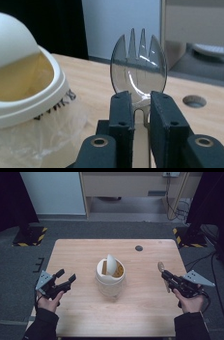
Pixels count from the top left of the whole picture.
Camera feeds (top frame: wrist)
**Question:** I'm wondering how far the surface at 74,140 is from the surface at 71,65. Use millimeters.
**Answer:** 425

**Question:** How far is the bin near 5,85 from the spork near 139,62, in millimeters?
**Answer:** 191

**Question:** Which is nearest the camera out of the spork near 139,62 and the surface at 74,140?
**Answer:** spork near 139,62

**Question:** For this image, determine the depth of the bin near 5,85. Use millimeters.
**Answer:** 271

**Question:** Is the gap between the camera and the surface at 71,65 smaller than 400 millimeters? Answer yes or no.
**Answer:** no

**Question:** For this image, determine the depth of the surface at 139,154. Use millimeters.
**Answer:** 85

